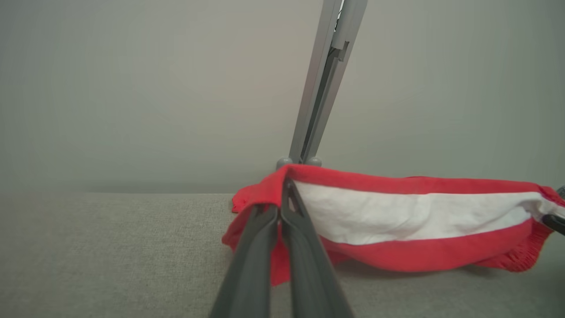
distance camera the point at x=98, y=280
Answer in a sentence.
The point at x=98, y=280 sits about 15.3cm away.
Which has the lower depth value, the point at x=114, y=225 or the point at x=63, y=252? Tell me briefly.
Going with the point at x=63, y=252.
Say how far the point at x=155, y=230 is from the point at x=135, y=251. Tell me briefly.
Close to 2.5cm.
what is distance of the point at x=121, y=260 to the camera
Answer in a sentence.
That's 16.8cm.
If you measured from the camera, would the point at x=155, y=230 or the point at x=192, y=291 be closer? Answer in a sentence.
That would be the point at x=192, y=291.
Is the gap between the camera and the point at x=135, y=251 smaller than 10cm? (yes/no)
No
